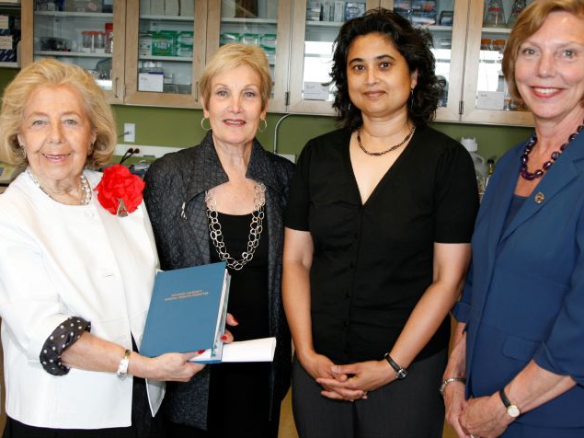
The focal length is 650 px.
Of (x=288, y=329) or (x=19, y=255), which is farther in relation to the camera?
(x=288, y=329)

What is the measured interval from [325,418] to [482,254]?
583 millimetres

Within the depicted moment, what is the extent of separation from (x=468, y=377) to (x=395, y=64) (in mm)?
758

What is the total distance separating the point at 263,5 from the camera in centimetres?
389

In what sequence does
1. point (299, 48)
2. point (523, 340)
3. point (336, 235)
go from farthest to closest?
point (299, 48)
point (336, 235)
point (523, 340)

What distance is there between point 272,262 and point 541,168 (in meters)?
0.73

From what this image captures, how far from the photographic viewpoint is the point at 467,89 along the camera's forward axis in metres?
3.76

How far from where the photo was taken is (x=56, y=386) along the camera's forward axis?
1.47m

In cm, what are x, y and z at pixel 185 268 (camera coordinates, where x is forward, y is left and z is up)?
(163, 27, -12)

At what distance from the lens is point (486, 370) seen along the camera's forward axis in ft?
4.54

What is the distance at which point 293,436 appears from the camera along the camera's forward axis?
291cm

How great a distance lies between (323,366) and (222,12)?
283 centimetres

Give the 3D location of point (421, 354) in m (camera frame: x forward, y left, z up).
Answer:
(1.58, -0.32, -0.33)

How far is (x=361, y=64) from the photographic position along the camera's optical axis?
1.60 m

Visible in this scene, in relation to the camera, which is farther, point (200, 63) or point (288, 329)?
point (200, 63)

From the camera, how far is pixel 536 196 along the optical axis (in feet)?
4.18

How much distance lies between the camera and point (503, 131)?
4169 mm

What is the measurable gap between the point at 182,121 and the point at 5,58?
1.18 m

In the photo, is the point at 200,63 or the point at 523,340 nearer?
the point at 523,340

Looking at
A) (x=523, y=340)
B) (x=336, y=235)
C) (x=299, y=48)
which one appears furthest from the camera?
(x=299, y=48)

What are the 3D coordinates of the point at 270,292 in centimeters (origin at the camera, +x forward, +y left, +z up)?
(176, 6, -20)

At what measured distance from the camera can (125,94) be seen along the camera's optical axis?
156 inches

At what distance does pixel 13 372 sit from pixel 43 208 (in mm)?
380
